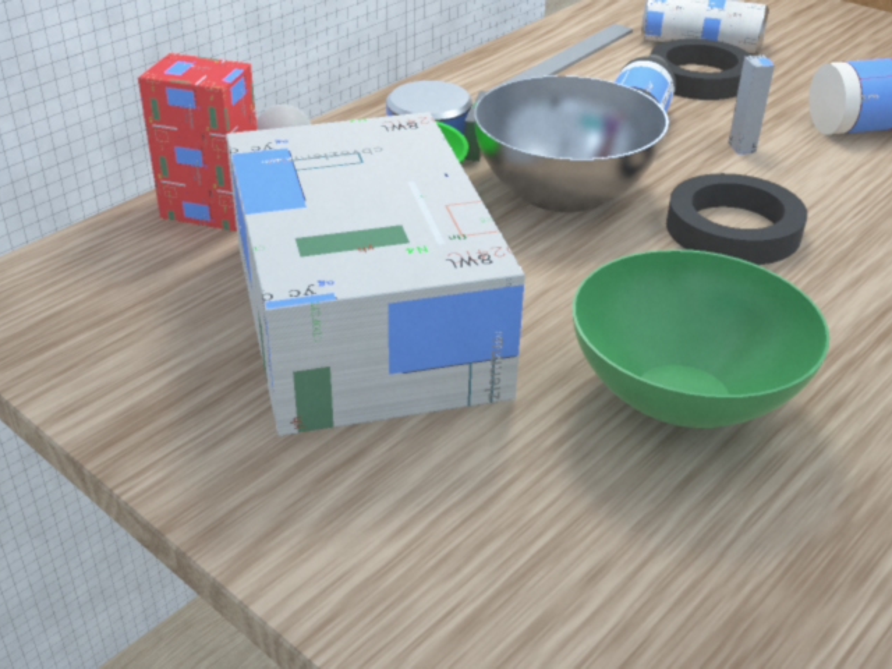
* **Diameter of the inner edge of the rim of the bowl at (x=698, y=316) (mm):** 159 millimeters
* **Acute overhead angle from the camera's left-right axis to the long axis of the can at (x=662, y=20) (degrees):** 19°
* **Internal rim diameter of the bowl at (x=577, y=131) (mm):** 163 millimeters
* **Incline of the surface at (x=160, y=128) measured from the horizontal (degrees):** 90°
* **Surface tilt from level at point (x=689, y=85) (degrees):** 90°
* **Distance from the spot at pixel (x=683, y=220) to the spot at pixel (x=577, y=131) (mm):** 170 millimeters
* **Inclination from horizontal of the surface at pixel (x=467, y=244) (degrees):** 0°
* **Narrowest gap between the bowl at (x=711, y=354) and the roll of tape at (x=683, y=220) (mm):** 106 millimeters
